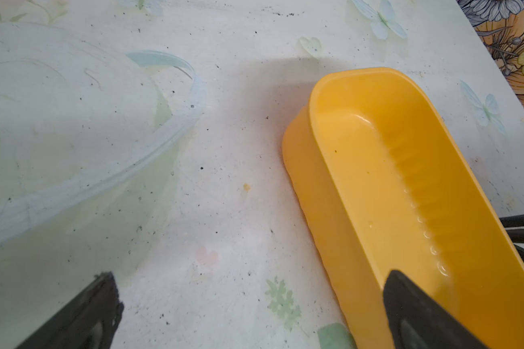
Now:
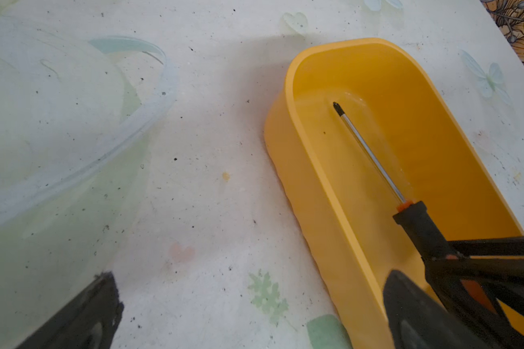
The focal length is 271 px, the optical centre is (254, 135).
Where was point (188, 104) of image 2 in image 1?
[214, 118]
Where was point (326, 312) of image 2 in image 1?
[335, 320]
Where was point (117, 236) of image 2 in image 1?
[149, 236]
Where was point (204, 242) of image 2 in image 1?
[227, 248]
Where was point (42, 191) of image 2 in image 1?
[83, 191]
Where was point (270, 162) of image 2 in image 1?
[287, 175]
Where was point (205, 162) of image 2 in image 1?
[228, 173]
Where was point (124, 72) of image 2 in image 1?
[157, 84]
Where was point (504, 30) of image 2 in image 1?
[499, 63]
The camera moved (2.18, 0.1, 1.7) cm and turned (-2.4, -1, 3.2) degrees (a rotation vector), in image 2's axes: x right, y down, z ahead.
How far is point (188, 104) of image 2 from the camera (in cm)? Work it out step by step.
In image 1: (214, 118)
Lens distortion: small
Without the rotation = (214, 118) rotated by (2.4, 1, -3.2) degrees = (217, 109)
Shift in x = 217 - 188 = 29 px
Pixels from centre = 217 - 254 = -37 px
Depth = (focal length * move right - pixels from centre * move ahead) / shift = (271 * 2.18 - (-37) * 1.7) / 29 = (590.78 - (-62.9)) / 29 = 653.68 / 29 = 22.5 cm
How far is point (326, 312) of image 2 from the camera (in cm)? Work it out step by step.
In image 1: (335, 320)
Lens distortion: small, but non-square pixels can throw off triangulation
Depth ≈ 20.0 cm
